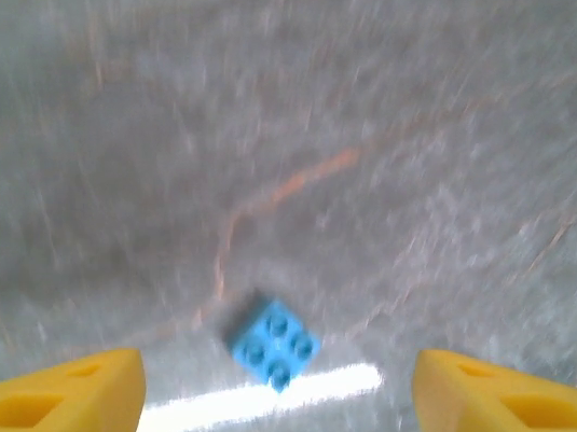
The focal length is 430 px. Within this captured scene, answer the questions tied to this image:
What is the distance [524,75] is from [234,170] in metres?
0.204

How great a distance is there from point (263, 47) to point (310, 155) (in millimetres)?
62

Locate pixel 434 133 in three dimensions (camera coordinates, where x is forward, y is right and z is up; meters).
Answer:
(0.254, 0.086, 0.049)

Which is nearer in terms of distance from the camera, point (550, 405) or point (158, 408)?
point (550, 405)

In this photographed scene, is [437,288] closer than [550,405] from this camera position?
No

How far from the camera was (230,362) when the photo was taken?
0.206m

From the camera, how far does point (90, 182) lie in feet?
0.629

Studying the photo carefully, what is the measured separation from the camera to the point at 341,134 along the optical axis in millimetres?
234

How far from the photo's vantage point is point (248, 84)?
0.219 m

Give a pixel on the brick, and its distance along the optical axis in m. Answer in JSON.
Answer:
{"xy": [275, 344], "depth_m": 0.197}

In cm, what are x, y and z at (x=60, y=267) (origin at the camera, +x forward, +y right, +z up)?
(18.5, -10.2, -2.3)

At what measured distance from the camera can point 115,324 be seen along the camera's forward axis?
0.627 ft

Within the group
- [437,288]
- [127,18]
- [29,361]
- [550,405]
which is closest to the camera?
[550,405]

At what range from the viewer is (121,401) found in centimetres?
8.1

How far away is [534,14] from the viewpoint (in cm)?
28.6

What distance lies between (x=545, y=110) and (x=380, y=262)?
0.159m

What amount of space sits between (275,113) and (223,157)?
0.037m

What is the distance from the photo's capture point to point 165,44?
0.679ft
